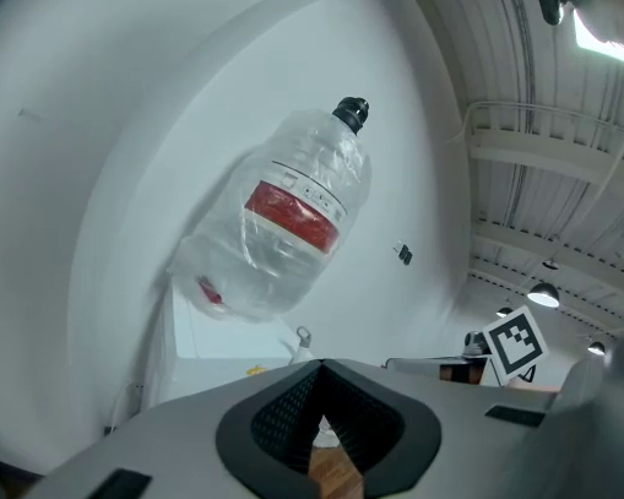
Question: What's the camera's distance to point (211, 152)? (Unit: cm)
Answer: 40.8 cm

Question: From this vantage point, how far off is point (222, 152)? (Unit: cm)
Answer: 42.4 cm

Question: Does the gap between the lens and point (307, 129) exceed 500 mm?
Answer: no

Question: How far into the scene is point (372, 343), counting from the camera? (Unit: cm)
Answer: 132.8 cm

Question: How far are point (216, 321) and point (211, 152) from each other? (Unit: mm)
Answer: 393 mm

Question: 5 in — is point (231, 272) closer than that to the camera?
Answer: no

